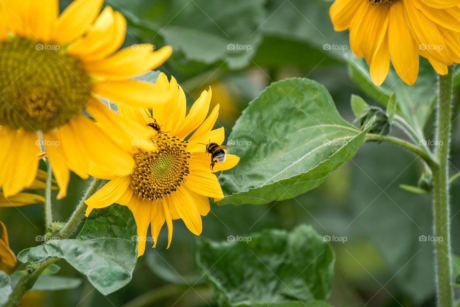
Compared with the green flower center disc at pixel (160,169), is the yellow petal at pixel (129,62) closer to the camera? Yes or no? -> Yes
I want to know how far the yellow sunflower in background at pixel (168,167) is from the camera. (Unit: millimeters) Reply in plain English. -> Roughly 447 mm from the viewpoint.
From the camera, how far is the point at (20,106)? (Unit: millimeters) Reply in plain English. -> Depth: 379 mm.
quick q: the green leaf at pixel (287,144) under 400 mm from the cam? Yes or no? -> No
